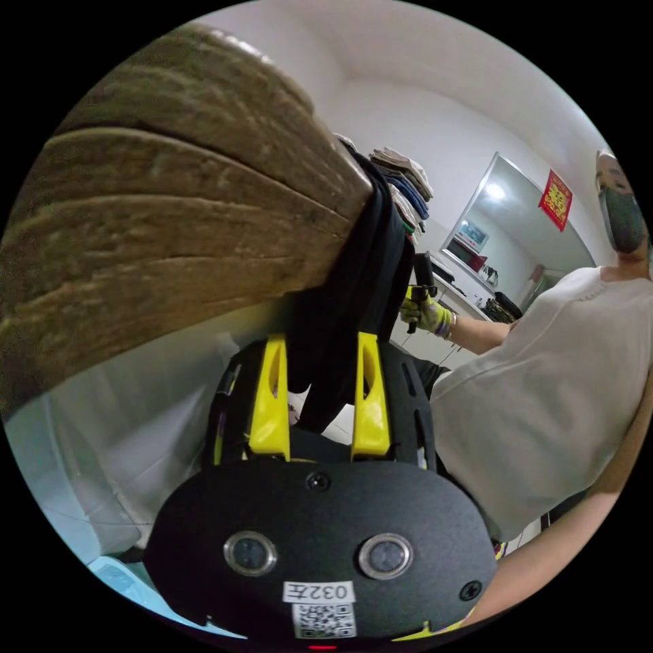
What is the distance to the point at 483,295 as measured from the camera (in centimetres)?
147.2

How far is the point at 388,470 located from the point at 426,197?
1102mm

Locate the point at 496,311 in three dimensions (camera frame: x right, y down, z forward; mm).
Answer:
(1479, -191, 1276)

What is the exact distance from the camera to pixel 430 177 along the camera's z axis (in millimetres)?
1320

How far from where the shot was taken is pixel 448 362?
4.829ft

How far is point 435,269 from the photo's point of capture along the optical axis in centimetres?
139.8

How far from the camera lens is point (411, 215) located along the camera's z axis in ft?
2.55

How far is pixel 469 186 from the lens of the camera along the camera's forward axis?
1.21 metres

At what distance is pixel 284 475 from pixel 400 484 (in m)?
0.04

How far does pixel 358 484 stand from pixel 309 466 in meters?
0.02

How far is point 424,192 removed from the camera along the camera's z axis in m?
0.71

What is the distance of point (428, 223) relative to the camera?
1510mm

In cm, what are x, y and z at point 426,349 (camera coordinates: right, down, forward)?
(87.4, 14.9, 156.6)

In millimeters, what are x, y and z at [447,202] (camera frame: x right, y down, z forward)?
(1152, -1257, 1370)

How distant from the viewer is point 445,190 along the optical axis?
1.32 meters
